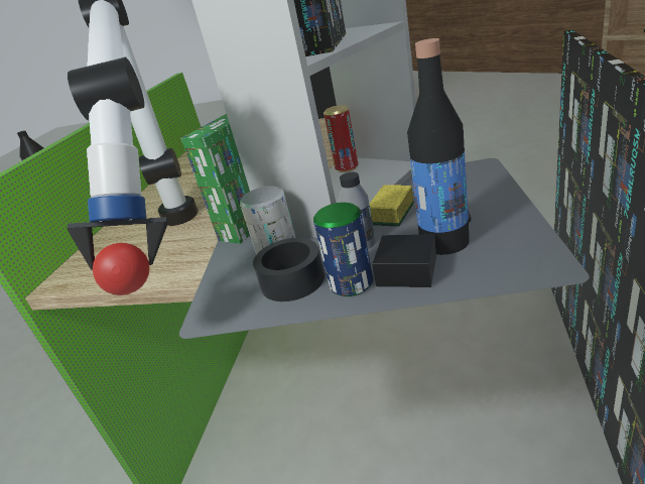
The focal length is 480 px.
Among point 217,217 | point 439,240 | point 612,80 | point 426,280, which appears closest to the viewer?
point 426,280

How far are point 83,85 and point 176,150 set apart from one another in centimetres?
89.6

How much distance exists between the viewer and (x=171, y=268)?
0.864 m

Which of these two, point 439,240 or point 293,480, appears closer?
point 439,240

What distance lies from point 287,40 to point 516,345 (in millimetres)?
1213

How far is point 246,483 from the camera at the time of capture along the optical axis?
1.275 m

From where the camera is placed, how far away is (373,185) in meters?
0.960

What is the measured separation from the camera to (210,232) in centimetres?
96.0

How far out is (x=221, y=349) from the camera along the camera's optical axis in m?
1.598

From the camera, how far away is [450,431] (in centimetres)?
128.6

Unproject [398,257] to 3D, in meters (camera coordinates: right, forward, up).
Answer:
(0.107, 0.674, -0.022)

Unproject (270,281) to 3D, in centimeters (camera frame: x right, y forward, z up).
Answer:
(-7.5, 69.6, -5.8)

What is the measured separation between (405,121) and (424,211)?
1.120ft

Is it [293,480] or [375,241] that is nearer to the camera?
[375,241]

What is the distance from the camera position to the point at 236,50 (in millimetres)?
734

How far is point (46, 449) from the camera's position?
1.519 meters

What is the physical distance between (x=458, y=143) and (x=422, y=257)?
0.161 m
